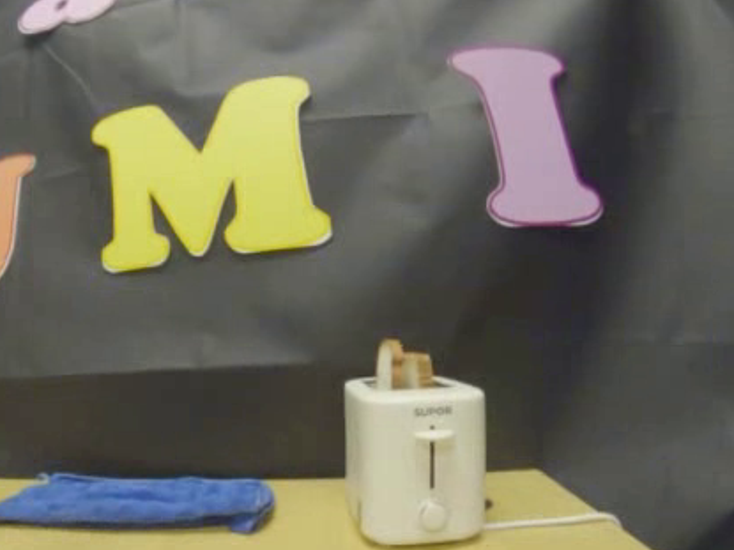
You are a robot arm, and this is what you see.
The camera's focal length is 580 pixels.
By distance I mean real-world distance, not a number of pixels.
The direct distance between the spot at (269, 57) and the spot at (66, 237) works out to 461 mm.
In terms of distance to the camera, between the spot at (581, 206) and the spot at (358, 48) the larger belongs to the spot at (358, 48).
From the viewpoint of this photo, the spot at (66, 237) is 805 mm away.
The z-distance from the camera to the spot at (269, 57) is 826 mm.
